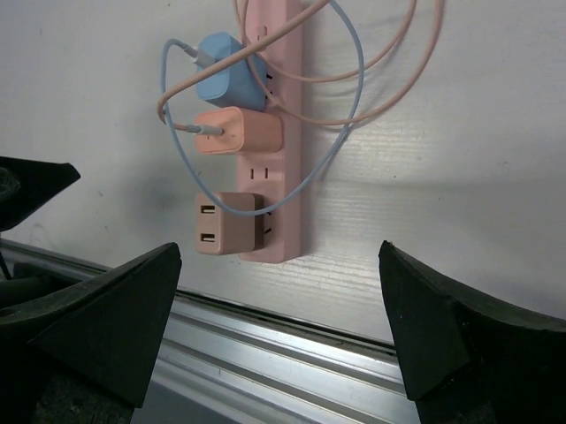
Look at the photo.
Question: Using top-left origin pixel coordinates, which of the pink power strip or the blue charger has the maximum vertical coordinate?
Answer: The pink power strip.

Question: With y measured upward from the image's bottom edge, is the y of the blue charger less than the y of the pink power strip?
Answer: No.

